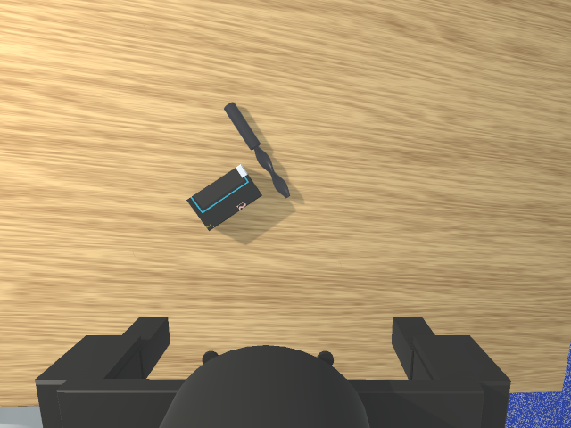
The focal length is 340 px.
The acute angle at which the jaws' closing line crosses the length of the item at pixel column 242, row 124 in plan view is 58 degrees.
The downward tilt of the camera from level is 80 degrees.
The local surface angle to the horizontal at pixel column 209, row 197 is 0 degrees.
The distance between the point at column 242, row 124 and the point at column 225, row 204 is 7cm.
